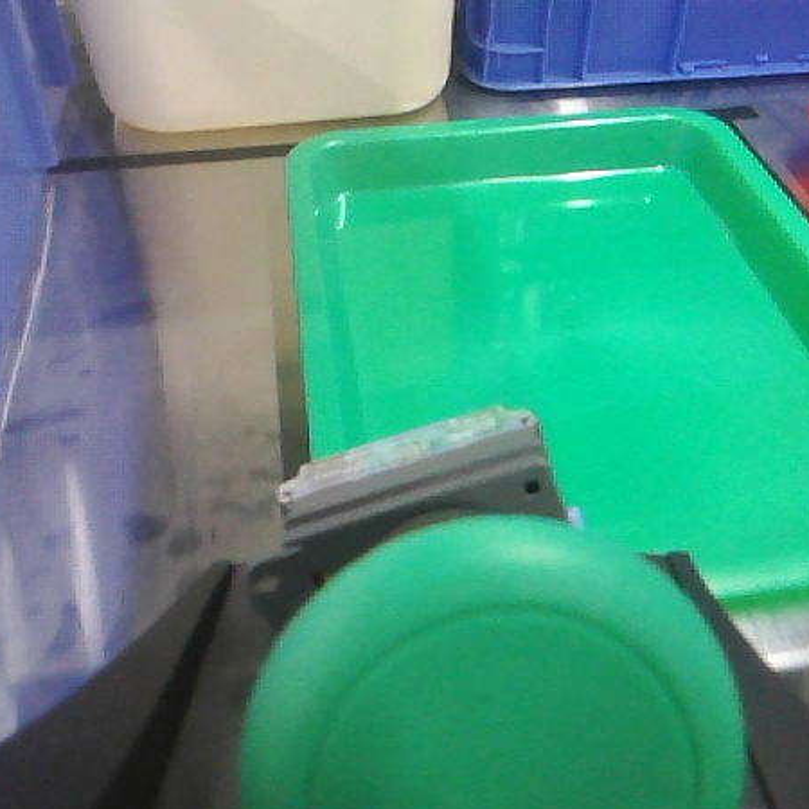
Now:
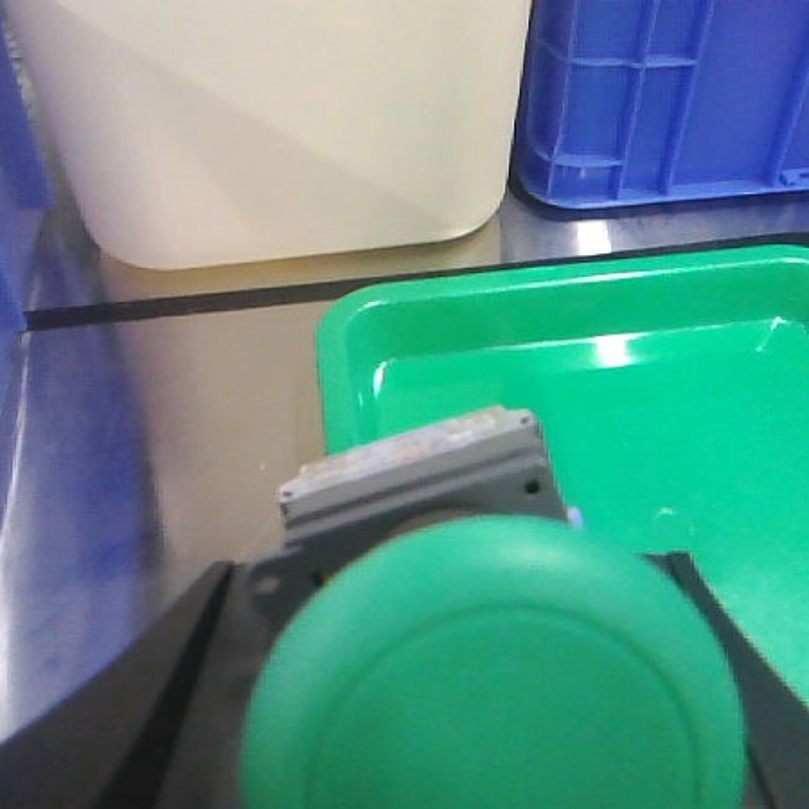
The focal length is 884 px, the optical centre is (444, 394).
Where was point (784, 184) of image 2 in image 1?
[681, 73]
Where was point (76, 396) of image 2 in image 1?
[98, 216]
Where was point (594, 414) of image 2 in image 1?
[509, 230]
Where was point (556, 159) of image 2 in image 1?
[489, 46]
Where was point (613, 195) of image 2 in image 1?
[538, 79]
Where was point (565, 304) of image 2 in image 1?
[490, 150]
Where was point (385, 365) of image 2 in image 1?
[344, 197]
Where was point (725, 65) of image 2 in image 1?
out of view
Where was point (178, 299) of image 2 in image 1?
[178, 153]
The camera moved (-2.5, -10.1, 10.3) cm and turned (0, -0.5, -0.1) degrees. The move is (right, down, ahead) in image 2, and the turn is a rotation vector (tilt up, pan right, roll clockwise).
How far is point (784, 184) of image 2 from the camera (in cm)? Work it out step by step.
Same point in image 1: (681, 73)
Lens distortion: small
Corrected for the turn = (681, 73) rotated by (0, 0.5, 0.1) degrees = (690, 73)
Parallax in y = 73 − 184 = -111 px
Pixels from centre = 73 − 394 = -321 px
Depth = (focal length × move down − pixels from centre × move ahead) ÷ parallax = (884 × (-10.1) − (-321) × 10.3) ÷ (-111) = (-8928.4 − (-3306.3)) ÷ (-111) = -5622.1 ÷ (-111) = 50.6 cm
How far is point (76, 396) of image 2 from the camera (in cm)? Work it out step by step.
Same point in image 1: (98, 216)
Lens distortion: small
Corrected for the turn = (98, 216) rotated by (0, 0.5, 0.1) degrees = (107, 216)
Parallax in y = 216 − 396 = -180 px
Pixels from centre = 216 − 394 = -178 px
Depth = (focal length × move down − pixels from centre × move ahead) ÷ parallax = (884 × (-10.1) − (-178) × 10.3) ÷ (-180) = (-8928.4 − (-1833.4)) ÷ (-180) = -7095 ÷ (-180) = 39.4 cm
